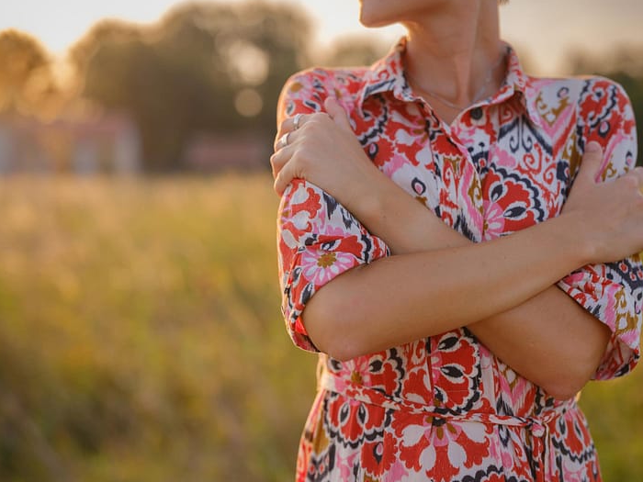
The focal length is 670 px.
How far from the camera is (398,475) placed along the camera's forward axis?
4.19 feet

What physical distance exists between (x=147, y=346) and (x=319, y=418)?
3.10m

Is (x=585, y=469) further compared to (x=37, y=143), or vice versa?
(x=37, y=143)

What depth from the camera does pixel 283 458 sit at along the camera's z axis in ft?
11.1

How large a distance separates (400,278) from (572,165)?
49cm

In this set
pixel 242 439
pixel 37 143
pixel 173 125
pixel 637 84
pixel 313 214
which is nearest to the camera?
pixel 313 214

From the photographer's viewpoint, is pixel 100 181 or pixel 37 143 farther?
pixel 37 143

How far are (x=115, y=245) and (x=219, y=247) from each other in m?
1.00

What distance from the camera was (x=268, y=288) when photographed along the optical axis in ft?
17.1

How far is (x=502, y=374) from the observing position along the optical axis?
1289 millimetres

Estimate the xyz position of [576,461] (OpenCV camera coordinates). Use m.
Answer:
(0.52, 0.45, 1.36)

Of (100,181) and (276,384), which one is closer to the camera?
(276,384)

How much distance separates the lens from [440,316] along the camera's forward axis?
120 centimetres

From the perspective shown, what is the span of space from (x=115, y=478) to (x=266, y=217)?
3.99m

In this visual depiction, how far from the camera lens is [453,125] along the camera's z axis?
136 centimetres

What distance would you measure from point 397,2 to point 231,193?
810 cm

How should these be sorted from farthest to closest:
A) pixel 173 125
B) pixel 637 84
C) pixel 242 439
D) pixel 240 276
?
1. pixel 173 125
2. pixel 637 84
3. pixel 240 276
4. pixel 242 439

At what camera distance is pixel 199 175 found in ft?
66.4

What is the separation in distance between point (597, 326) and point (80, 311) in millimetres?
4122

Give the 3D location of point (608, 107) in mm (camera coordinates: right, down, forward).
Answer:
(605, -281, 1402)

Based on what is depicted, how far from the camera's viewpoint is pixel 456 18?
140cm

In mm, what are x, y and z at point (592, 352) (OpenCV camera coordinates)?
(522, 214, 1278)

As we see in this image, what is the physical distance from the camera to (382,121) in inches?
55.0
